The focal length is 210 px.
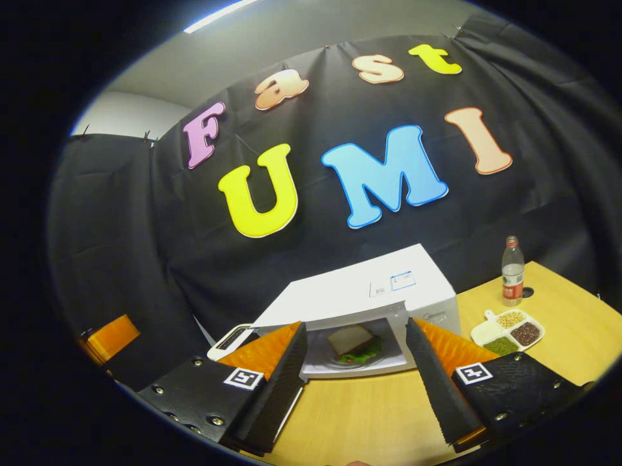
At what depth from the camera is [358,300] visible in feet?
1.177

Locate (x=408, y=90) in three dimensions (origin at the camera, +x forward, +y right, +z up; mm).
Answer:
(502, 305, 582)

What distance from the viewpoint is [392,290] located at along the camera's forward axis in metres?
0.340

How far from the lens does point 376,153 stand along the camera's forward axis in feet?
1.877

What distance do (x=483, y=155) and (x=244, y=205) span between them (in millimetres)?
853

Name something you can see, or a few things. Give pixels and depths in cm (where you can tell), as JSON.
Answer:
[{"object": "microwave", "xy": [363, 291], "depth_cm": 38.8}, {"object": "table", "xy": [363, 421]}, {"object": "bottle", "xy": [511, 272], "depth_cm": 32.0}]

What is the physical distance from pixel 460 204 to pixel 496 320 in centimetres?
41.1

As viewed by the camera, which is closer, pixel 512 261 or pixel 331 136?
pixel 512 261

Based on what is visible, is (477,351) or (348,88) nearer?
(477,351)

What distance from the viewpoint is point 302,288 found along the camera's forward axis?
54.9cm

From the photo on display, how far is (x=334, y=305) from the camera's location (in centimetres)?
37.4

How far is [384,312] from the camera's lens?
0.305 metres

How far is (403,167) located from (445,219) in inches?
8.94

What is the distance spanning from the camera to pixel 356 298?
373mm

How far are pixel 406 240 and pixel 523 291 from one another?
431 mm

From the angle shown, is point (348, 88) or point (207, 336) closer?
point (348, 88)

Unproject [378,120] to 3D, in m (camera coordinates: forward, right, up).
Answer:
(0.554, 0.197, 0.419)

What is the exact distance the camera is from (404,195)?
567 millimetres
